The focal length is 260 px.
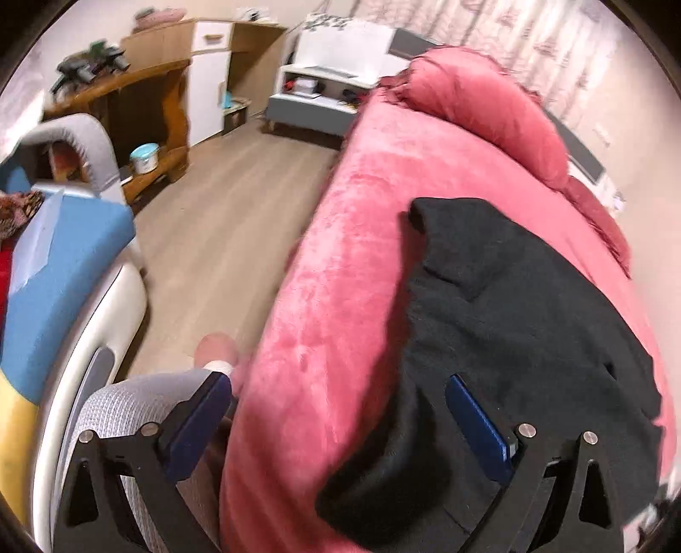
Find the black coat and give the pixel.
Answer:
(523,323)

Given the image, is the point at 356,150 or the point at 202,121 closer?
the point at 356,150

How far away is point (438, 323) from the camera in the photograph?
0.602 feet

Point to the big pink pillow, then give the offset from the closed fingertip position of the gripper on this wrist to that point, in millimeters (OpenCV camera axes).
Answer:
[481, 106], offset (516, -711, 511)

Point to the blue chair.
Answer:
(55, 264)

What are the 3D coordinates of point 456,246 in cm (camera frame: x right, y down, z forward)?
(11.2, -4.6, 22.5)

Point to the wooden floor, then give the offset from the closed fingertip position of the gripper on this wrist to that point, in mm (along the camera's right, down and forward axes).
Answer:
(212, 229), offset (-432, -262, 681)

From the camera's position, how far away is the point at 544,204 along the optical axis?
0.556 meters

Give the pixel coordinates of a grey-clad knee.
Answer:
[127, 408]

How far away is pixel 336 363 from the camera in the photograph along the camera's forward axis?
0.580ft

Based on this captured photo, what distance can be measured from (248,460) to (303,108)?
1529mm

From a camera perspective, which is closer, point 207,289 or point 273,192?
point 207,289

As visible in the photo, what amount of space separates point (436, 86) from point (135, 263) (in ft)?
3.516

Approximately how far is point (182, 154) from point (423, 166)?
3.239 feet

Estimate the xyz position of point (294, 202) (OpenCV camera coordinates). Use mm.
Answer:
(-170, -373, 989)

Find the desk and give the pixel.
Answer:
[127,98]

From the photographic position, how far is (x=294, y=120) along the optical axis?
3.991ft

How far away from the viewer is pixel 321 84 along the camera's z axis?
4.011 feet

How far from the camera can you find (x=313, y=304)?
0.665 feet

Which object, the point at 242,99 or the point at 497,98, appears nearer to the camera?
the point at 497,98

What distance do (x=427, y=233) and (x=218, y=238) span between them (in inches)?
29.91

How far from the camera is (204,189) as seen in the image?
36.51 inches

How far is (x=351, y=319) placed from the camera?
198 millimetres
